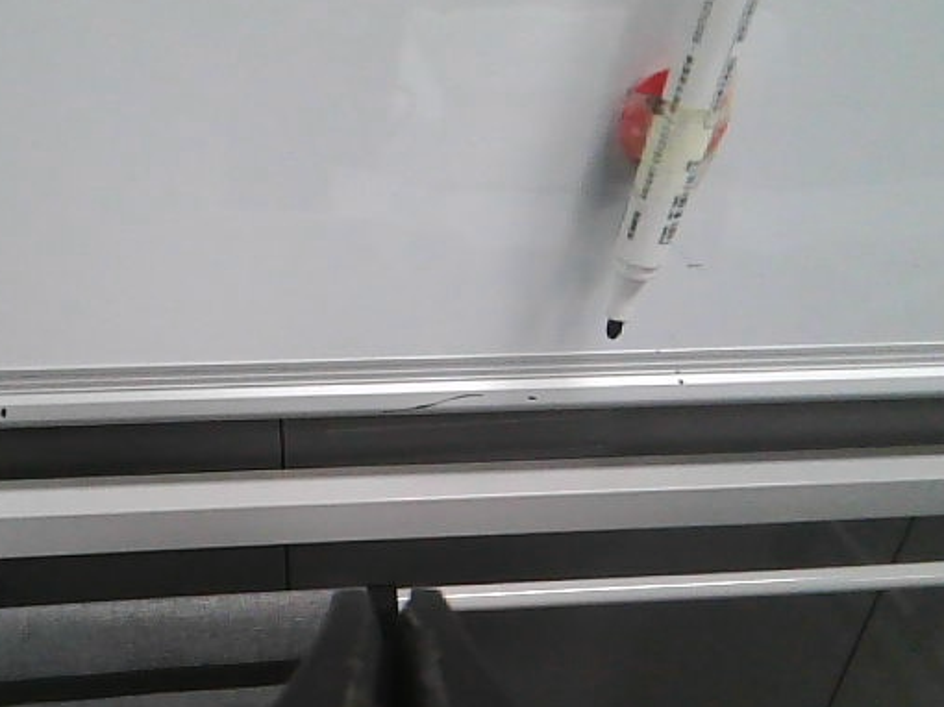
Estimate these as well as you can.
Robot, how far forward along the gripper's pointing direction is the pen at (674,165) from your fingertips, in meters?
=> 0.141 meters
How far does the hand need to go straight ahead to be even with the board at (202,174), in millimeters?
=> 157 millimeters
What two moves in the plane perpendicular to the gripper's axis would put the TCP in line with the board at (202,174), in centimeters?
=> left: 4.8 centimeters, then up: 4.1 centimeters
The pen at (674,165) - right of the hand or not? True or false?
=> true
